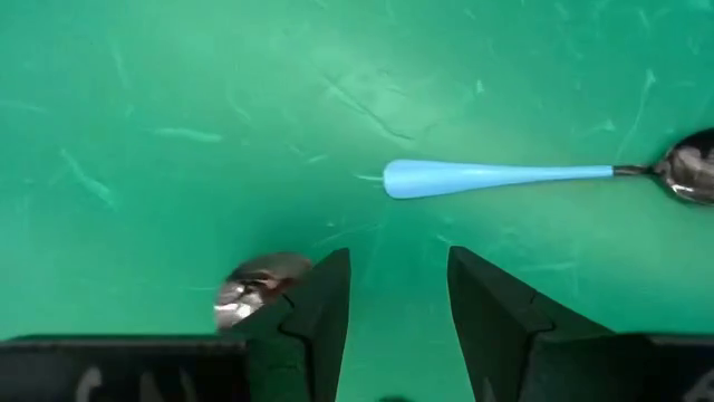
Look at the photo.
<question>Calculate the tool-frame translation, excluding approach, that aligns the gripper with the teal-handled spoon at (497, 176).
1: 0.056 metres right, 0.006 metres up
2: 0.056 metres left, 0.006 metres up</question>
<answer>1</answer>
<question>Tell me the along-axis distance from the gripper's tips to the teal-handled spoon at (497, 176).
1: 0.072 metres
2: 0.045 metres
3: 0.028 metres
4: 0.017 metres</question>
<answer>1</answer>
